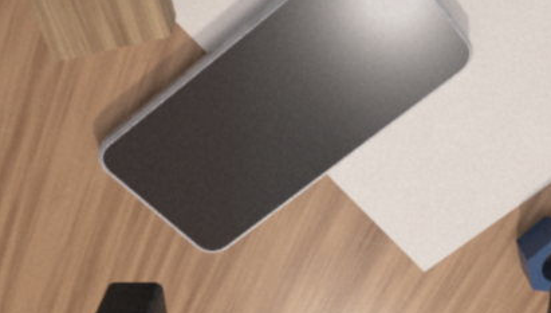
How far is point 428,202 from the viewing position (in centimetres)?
33.8

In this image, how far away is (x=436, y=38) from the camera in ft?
0.950

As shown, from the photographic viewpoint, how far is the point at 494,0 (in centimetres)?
29.1

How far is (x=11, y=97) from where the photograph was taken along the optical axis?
1.001ft

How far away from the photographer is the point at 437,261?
1.163 feet

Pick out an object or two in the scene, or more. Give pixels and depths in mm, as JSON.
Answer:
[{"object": "phone", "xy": [290, 93], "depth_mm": 299}, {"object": "nut", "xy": [550, 241], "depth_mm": 332}]

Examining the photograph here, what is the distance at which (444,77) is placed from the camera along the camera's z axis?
0.298 metres
